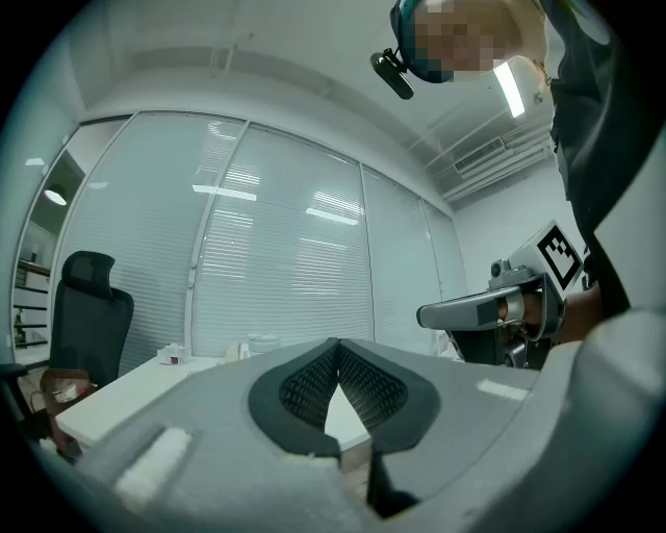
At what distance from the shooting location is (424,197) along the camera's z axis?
1928 mm

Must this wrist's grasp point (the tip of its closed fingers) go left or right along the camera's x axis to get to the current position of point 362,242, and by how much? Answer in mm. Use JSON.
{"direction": "right", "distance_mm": 205}

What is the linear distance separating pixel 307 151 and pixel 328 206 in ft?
1.835

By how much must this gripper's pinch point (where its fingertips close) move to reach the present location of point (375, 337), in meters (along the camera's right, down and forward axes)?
(0.277, 0.464, 0.917)

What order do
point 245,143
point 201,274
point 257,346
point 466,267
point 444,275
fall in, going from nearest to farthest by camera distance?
point 257,346, point 201,274, point 245,143, point 444,275, point 466,267

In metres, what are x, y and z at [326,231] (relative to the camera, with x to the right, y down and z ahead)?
(-0.056, -0.221, 1.041)

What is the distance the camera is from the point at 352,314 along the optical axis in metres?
0.989

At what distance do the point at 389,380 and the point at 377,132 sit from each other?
8.757 feet

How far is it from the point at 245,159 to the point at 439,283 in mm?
2192

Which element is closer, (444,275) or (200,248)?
(200,248)

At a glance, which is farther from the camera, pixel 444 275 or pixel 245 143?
pixel 444 275

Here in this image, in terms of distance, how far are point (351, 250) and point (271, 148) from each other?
0.985 metres

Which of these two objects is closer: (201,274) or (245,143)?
(201,274)

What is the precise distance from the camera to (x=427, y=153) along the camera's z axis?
213.4 centimetres

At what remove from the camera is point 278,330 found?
0.758 metres

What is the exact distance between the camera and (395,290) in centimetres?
123.3

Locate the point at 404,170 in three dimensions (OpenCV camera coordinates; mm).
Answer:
(946, -1283, 1847)

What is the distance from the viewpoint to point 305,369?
0.072 meters

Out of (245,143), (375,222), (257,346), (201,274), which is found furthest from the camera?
(375,222)

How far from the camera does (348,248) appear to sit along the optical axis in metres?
1.096

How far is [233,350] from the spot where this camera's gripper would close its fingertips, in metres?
0.661

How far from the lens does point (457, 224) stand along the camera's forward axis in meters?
2.426

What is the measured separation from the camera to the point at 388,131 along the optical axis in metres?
1.933

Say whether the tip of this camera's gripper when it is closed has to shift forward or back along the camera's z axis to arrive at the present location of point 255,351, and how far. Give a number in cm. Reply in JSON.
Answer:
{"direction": "forward", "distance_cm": 23.4}

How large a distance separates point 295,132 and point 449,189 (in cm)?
278.2

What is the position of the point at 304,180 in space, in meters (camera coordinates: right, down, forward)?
(-0.219, -0.610, 1.051)

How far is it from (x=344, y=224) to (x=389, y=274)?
541 mm
